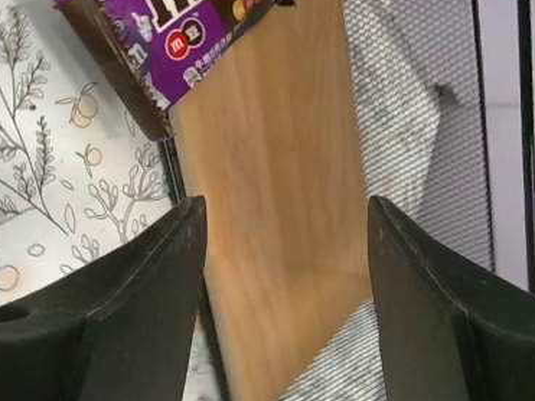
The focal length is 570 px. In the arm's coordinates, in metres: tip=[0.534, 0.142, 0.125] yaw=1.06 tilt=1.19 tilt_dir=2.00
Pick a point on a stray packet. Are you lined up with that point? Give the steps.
Stray packet: pixel (156, 16)
Spot straight below the gripper: (48, 181)
Gap right in the image ~ 0.026 m
Gap up in the image ~ 0.062 m
Image right, in the arm's axes = (cos(yaw), sin(yaw)) = (cos(1.06), sin(1.06)) = (0.489, 0.872)
Image up, in the arm's axes = (-sin(yaw), cos(yaw)) = (-0.872, 0.489)
Move = gap right * image right + gap up * image up = 0.026 * (0.489, 0.872) + 0.062 * (-0.872, 0.489) = (-0.041, 0.053) m
Target = tip + move = (0.534, 0.142) + (-0.041, 0.053) = (0.493, 0.195) m
Distance to move = sqrt((-0.041)**2 + 0.053**2) = 0.067 m
Lined up (within 0.02 m)? 0.067 >= 0.02, so no
